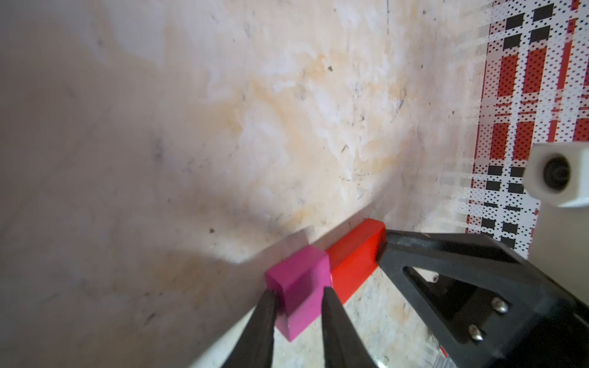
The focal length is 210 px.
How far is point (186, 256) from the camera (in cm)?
7.5
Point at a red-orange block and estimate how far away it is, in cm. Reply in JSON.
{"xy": [352, 253], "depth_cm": 12.7}
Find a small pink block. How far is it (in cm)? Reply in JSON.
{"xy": [297, 279], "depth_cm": 9.5}
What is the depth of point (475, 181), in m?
0.47
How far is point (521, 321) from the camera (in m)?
0.11
